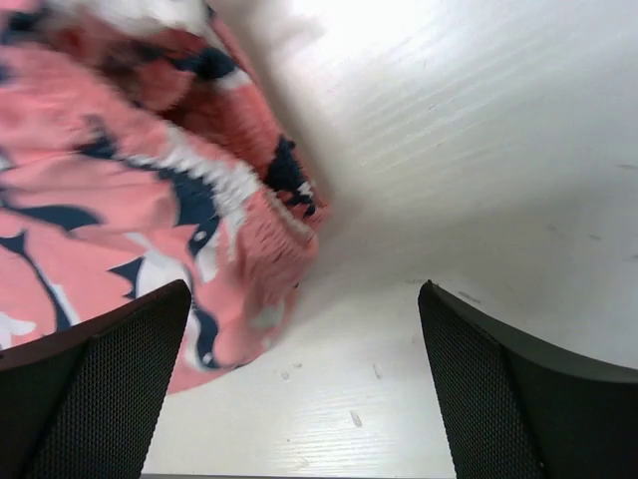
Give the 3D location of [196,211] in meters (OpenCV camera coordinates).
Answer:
(-0.049, -0.013, 0.155)

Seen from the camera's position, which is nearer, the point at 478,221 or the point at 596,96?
the point at 596,96

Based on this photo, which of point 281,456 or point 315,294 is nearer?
point 315,294

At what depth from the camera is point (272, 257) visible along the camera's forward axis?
16.7cm

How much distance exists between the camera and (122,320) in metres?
0.101

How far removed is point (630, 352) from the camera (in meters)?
0.163

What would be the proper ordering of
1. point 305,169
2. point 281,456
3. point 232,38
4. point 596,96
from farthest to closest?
point 281,456 > point 305,169 > point 232,38 > point 596,96

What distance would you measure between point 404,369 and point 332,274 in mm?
68

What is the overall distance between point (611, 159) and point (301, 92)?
117 mm

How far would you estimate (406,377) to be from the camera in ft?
0.704

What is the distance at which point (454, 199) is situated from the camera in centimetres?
16.0

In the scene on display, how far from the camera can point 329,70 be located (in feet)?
0.503

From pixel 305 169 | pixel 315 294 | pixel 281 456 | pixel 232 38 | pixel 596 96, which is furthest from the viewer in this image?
pixel 281 456

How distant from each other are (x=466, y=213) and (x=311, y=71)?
0.280 ft

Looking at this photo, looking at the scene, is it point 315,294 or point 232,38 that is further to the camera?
point 315,294

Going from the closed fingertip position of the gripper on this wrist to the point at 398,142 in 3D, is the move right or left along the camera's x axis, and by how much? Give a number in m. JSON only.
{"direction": "right", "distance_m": 0.038}

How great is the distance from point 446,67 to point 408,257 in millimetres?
81

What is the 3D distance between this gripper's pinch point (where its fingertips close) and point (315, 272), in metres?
0.052

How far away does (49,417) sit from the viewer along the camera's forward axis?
7.3cm

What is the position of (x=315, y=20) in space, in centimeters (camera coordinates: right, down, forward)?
(-0.1, -8.5, 14.6)

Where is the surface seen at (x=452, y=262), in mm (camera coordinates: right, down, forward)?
(59, 8, 173)

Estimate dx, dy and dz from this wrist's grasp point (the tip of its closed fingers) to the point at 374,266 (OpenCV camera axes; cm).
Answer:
(3.3, -0.6, 3.8)

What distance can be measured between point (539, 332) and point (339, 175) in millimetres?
115

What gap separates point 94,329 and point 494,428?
96 millimetres

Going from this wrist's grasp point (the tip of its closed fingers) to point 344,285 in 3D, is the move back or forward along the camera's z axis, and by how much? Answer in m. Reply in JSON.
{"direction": "forward", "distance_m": 0.050}

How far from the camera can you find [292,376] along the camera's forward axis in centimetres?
24.7

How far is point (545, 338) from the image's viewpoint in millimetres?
174
